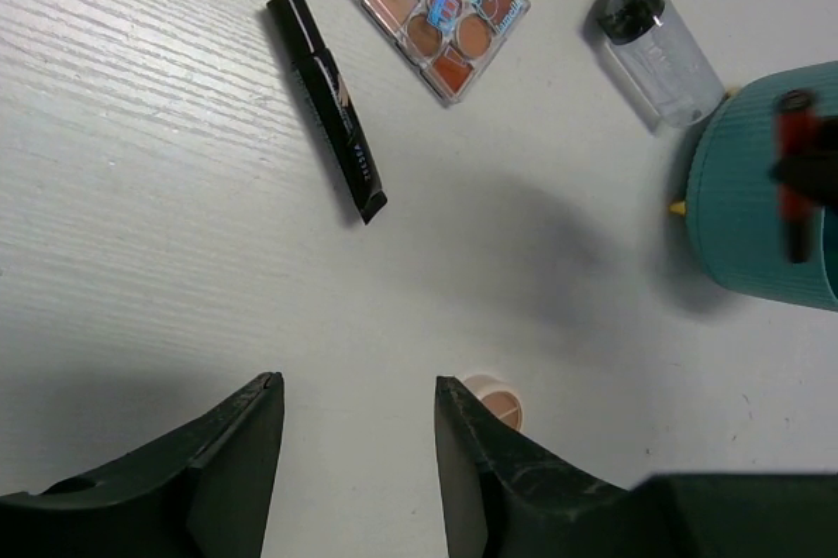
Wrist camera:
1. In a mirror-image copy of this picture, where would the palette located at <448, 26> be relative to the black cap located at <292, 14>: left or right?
left
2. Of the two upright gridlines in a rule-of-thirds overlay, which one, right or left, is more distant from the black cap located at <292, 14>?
right
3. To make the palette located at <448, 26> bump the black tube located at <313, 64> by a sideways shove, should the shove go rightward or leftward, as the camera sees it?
leftward
